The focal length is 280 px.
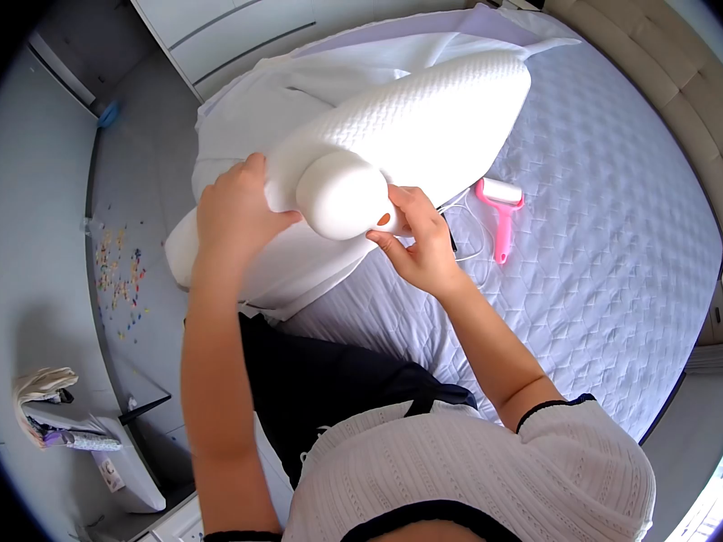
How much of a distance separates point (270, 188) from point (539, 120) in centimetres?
85.8

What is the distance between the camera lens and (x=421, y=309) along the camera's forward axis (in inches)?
21.02

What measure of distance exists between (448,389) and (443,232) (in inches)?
10.83

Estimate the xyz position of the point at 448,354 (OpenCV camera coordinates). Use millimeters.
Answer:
(174, 167, 520)

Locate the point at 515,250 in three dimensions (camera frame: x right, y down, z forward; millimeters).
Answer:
(342, -47, 550)

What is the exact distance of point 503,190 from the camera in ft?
1.808

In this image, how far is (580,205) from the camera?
1.887ft

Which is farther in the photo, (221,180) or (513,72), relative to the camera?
(513,72)

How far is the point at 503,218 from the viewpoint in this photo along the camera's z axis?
0.536m

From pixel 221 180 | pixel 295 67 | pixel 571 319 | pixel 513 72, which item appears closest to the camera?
pixel 221 180

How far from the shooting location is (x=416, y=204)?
263 millimetres

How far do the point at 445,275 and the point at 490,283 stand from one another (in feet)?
0.980

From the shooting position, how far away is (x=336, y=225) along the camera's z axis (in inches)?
9.52

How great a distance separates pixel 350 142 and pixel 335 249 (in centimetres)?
19.7

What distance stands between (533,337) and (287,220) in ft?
1.764

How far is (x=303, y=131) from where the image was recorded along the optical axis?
258 millimetres

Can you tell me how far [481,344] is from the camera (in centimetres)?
31.0

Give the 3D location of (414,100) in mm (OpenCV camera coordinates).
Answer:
(55, -185, 255)

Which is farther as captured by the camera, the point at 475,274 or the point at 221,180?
the point at 475,274

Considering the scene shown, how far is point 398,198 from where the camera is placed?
0.263 m

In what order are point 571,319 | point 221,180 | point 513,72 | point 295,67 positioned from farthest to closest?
point 295,67, point 571,319, point 513,72, point 221,180

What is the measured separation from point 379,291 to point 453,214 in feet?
0.773

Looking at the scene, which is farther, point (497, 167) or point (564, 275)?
point (497, 167)
